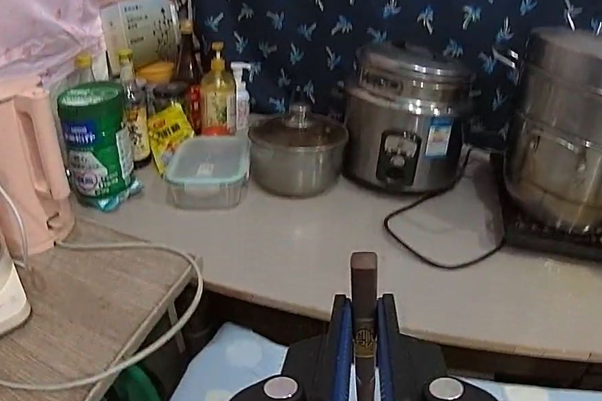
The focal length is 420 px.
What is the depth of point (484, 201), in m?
0.832
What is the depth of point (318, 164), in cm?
75.2
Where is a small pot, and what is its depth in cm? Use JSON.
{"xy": [296, 152], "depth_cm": 72.3}
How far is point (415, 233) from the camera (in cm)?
71.0
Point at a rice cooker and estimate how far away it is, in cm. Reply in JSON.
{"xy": [406, 115], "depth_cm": 71.6}
